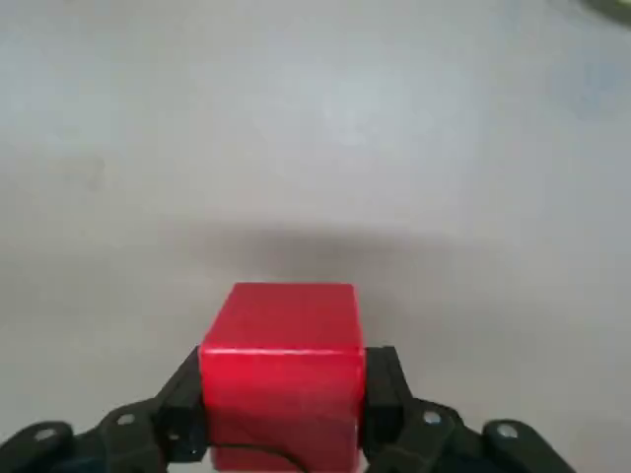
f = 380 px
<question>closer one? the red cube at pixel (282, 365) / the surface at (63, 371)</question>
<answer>The red cube at pixel (282, 365)</answer>
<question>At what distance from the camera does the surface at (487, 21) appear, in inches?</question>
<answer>About 9 in</answer>
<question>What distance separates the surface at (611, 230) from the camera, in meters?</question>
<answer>About 0.25 m</answer>
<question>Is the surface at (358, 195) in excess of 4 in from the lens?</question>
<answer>Yes</answer>
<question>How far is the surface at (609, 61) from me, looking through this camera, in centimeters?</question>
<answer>About 23 cm</answer>
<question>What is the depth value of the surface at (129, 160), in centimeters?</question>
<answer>About 26 cm</answer>
